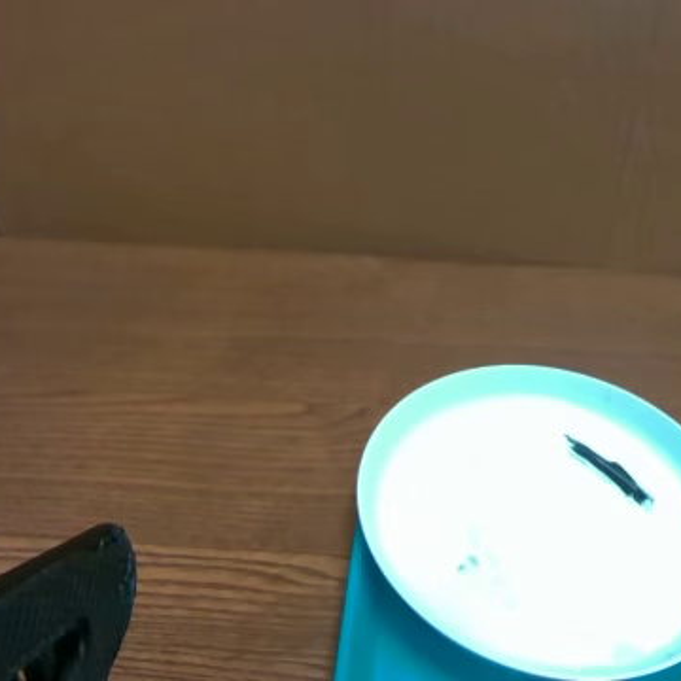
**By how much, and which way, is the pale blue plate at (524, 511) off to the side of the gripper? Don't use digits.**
right: forty-eight millimetres

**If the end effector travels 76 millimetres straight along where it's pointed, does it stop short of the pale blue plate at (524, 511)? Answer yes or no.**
yes

